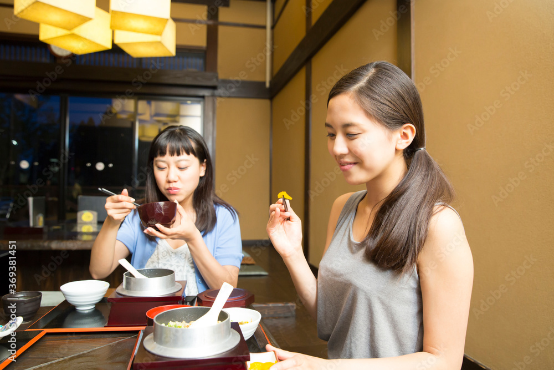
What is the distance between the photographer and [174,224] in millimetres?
1349

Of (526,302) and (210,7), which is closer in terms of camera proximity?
(526,302)

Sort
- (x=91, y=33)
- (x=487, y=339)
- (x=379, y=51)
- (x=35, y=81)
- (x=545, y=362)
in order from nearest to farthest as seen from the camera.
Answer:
(x=545, y=362) < (x=487, y=339) < (x=91, y=33) < (x=379, y=51) < (x=35, y=81)

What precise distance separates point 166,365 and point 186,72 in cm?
643

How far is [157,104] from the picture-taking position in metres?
6.68

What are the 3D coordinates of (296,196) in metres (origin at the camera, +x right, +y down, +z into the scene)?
(0.29, 0.17, 5.54)

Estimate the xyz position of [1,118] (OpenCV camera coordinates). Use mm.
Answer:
(-4544, -1098, 6137)

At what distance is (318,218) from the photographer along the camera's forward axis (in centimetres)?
466

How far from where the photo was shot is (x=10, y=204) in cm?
612

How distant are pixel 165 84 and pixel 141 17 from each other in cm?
452

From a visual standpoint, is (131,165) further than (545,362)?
Yes

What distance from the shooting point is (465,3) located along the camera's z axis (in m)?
2.15

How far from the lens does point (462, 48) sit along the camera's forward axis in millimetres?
2176

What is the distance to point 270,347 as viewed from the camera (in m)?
0.82

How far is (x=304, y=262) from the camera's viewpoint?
1236mm

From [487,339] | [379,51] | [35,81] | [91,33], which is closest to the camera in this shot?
[487,339]

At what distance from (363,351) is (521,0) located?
1.81 metres

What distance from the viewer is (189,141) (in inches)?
67.5

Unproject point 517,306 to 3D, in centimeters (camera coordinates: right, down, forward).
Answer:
(116, 59, 180)

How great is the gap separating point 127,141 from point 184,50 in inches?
75.5

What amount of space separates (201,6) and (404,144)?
22.2ft

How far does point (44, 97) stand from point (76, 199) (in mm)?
1817
